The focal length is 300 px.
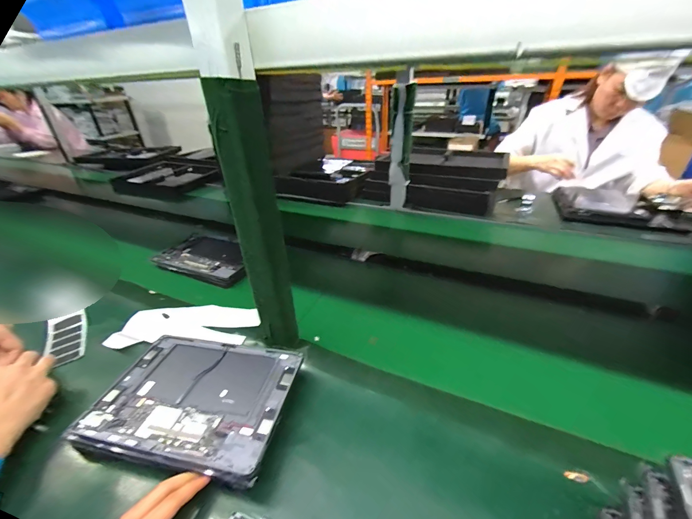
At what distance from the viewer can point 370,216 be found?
3.530ft

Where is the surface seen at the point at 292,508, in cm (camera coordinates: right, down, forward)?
(-6.0, 28.0, 34.2)

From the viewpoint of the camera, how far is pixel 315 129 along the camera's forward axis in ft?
4.369

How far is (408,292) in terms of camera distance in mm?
954

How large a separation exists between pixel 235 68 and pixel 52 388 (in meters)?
0.495

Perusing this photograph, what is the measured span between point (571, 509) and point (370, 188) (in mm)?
979

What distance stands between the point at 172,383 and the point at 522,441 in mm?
474

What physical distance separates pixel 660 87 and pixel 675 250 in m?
0.571

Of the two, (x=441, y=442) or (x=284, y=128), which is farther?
(x=284, y=128)

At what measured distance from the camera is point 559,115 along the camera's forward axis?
3.849ft

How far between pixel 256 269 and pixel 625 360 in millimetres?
953

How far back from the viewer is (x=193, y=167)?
1534mm

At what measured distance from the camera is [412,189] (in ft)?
3.354

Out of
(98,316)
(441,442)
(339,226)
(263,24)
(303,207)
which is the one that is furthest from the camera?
(339,226)

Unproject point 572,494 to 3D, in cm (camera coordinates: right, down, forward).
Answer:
(24.7, 25.6, 33.2)

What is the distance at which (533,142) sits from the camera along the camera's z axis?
4.002ft

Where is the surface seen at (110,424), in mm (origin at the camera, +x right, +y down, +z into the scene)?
(-291, 204, 376)

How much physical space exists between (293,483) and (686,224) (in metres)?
1.171

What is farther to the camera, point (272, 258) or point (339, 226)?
point (339, 226)

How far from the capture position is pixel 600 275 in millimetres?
1171

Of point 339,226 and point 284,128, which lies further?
point 339,226

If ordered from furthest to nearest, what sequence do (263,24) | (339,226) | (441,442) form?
1. (339,226)
2. (441,442)
3. (263,24)

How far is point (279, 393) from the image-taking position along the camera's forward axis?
1.318ft
